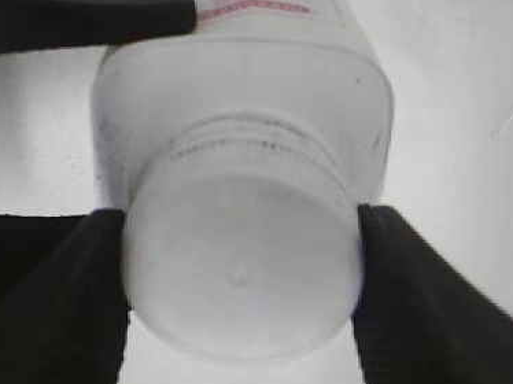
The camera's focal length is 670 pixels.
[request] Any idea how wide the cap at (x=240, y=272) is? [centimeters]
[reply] Approximately 3.6 cm
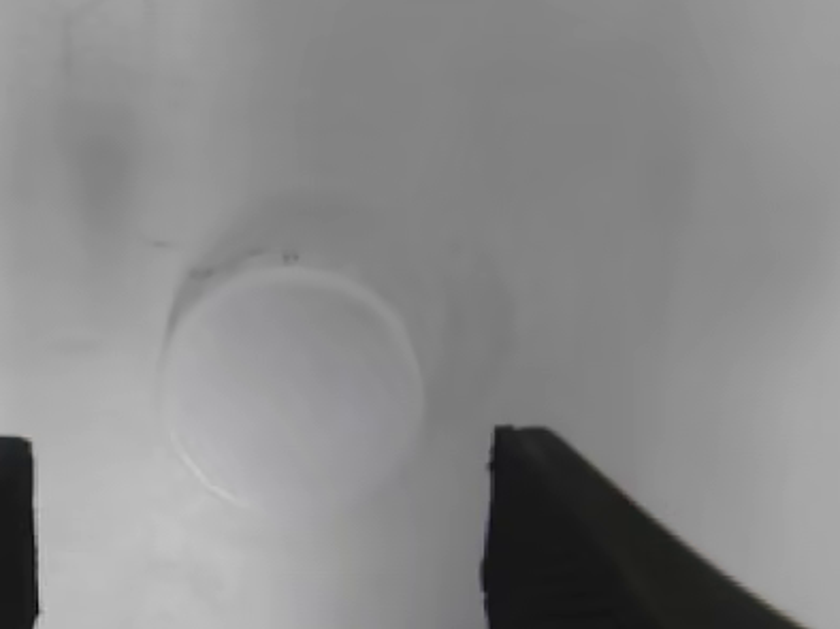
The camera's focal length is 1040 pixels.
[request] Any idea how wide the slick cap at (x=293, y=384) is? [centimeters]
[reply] Approximately 4.1 cm
